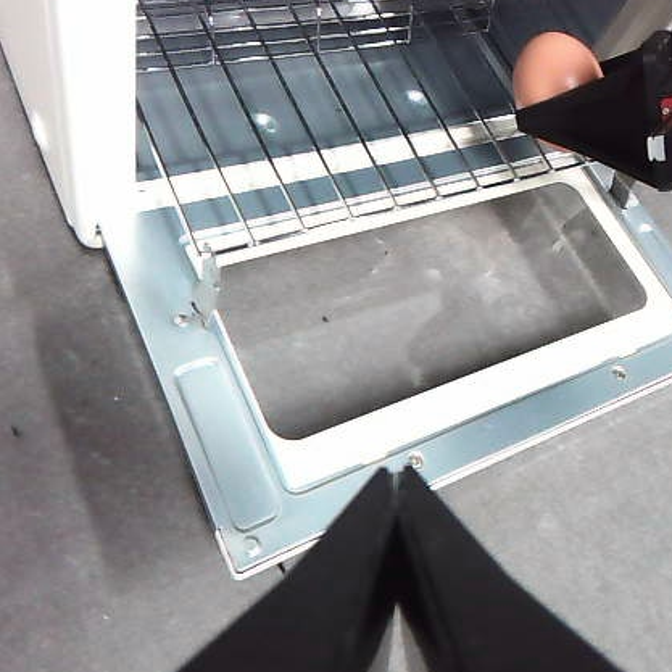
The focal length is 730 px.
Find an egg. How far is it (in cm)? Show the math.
Position in the image: (556, 68)
Endpoints: (513, 79), (589, 48)
Apparent span = sqrt((589 - 513)**2 + (79 - 48)**2) = 82 px
Real span ~ 4.1 cm
Distance = focal length * real span / apparent span = 730 * 4.1 / 82 = 36.5 cm
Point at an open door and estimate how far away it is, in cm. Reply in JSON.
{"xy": [434, 437], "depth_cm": 34.6}
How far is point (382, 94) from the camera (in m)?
0.447
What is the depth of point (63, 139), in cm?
27.7
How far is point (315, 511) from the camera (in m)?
0.326
